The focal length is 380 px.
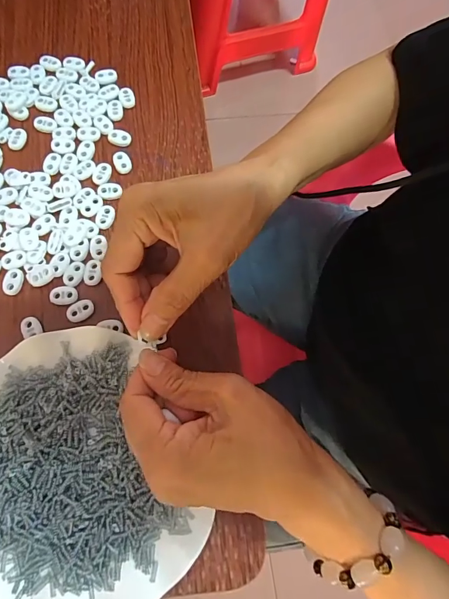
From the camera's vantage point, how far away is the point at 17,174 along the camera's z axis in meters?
0.316

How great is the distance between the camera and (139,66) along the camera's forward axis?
36.8 cm

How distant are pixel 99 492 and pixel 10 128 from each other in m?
0.326

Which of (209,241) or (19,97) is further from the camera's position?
(19,97)

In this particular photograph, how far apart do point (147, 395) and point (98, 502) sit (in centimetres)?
10.5

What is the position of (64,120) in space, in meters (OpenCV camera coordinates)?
(-0.156, -0.175, 0.337)

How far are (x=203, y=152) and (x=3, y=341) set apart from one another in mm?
247

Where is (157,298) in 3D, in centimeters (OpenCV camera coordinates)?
(-4.0, -0.2, 21.8)

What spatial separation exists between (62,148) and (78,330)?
17.7 cm

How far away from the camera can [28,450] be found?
0.262 meters

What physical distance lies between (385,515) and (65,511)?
19.5 cm

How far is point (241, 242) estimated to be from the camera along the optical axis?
0.217 meters

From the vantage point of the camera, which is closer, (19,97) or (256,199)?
(256,199)

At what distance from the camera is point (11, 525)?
0.251m

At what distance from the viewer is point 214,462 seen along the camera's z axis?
0.196m

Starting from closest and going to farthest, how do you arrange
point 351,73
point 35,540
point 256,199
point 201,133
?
point 256,199 → point 35,540 → point 351,73 → point 201,133

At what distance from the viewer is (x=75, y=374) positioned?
0.278 meters

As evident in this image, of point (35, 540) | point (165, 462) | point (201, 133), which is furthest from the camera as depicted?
point (201, 133)

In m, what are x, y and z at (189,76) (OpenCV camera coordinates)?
(-0.039, -0.236, 0.377)

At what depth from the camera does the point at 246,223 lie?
0.712 feet

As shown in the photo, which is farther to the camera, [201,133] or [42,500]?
[201,133]

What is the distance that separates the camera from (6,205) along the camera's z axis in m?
0.313

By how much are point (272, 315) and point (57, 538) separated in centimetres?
32.5
